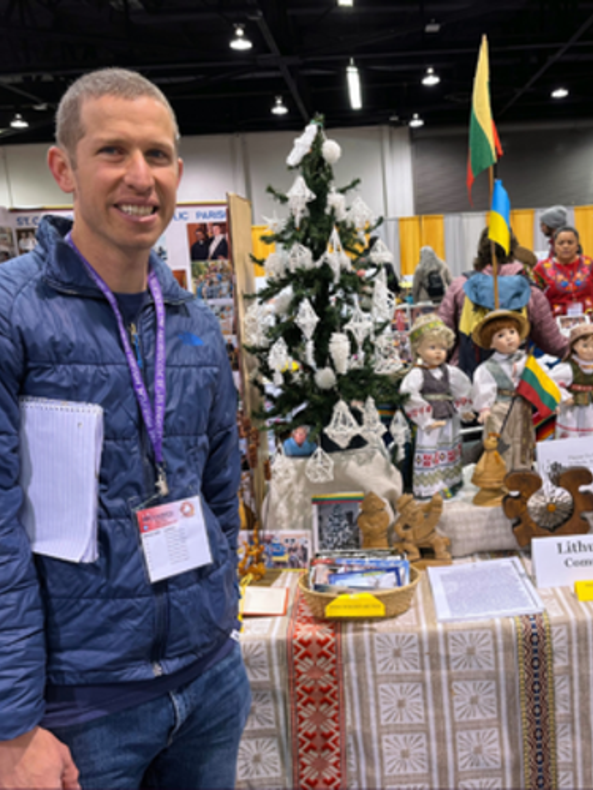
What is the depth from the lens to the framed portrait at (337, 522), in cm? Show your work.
Opposite edges: (337, 493), (337, 549)
Actual size across the view ≈ 16.8 cm
Size in the image = 549 - 493 = 56 px
Focal length ≈ 690 px
Depth = focal length * actual size / size in the image = 690 * 16.8 / 56 = 207.0 cm
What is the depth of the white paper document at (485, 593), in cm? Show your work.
Opposite edges: (433, 597), (532, 584)
Actual size across the view ≈ 26.6 cm
Size in the image = sqrt((532 - 433)^2 + (597 - 584)^2) = 100 px
Depth = focal length * actual size / size in the image = 690 * 26.6 / 100 = 183.5 cm
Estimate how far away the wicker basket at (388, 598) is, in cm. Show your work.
Opposite edges: (298, 588), (418, 581)
Actual size across the view ≈ 29.9 cm
Size in the image = sqrt((418 - 298)^2 + (588 - 581)^2) = 120 px
Depth = focal length * actual size / size in the image = 690 * 29.9 / 120 = 171.9 cm
